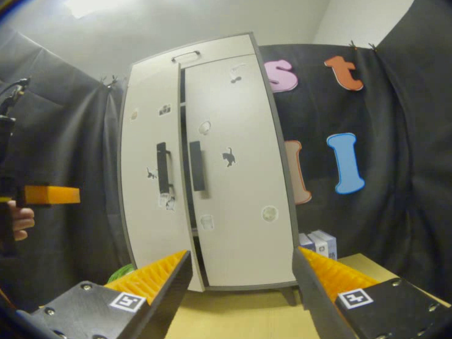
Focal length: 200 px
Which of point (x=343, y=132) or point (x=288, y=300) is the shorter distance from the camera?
point (x=288, y=300)
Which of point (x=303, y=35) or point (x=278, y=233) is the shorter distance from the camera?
point (x=278, y=233)
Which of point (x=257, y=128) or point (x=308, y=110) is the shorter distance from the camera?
point (x=257, y=128)
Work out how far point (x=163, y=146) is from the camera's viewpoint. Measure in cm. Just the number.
52.8
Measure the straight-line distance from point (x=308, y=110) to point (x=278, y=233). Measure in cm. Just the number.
68.3
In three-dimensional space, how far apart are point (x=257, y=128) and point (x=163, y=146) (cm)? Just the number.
26.7
